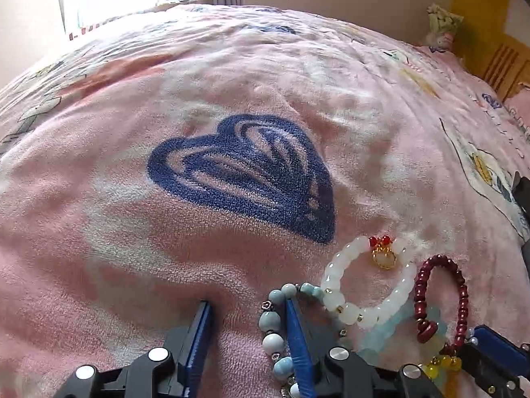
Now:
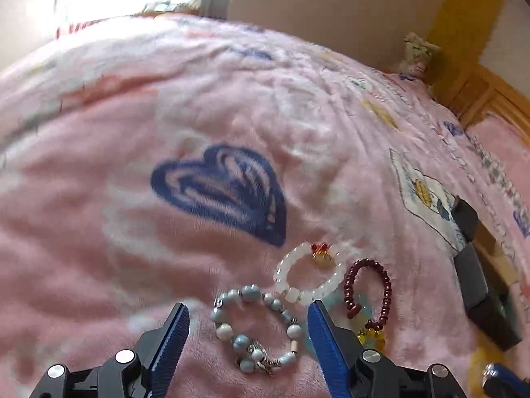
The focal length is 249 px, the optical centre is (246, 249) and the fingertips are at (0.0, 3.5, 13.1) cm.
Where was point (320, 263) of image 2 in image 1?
[382, 265]
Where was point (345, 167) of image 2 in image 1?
[398, 135]
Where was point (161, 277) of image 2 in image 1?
[157, 295]
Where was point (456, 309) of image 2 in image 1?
[528, 315]
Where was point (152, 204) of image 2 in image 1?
[146, 196]
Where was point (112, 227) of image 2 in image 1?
[95, 231]
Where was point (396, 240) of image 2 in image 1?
[467, 229]
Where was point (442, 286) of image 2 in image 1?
[515, 286]
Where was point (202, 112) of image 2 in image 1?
[216, 82]
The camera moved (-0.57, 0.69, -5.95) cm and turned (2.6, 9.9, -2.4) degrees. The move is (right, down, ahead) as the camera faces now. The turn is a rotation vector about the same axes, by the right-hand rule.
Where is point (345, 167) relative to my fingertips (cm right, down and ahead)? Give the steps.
Same point in image 1: (398, 135)
Lens distortion: too large to triangulate
Estimated depth ≈ 27.5 cm
Right of the camera ≈ 12.1 cm
Down from the camera ≈ -10.0 cm
From the fingertips = (right, down, depth) - fingertips = (12.1, -10.0, 27.5) - (0.0, 3.5, 13.1) = (12.1, -13.5, 14.4) cm
Would closing now pinch that exact spot? no
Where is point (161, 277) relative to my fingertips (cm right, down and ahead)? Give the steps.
Same point in image 1: (157, 295)
Lens distortion: small
Corrected for the turn = (157, 295) rotated by (-2.6, -9.9, 2.4) degrees = (101, 306)
Parallax in x = 101 - 161 = -60 px
Pixels from centre = 101 - 246 = -145 px
Depth = (focal length · move right - pixels from centre · move ahead) / parallax = (249 · (-0.57) - (-145) · (-5.95)) / (-60) = (-141.93 - 862.75) / (-60) = -1004.68 / (-60) = 16.7 cm
Right of the camera ≈ -6.0 cm
Down from the camera ≈ 2.0 cm
From the fingertips = (right, down, depth) - fingertips = (-6.0, 2.0, 16.7) - (0.0, 3.5, 13.1) = (-6.0, -1.5, 3.6) cm
Would closing now pinch that exact spot? no
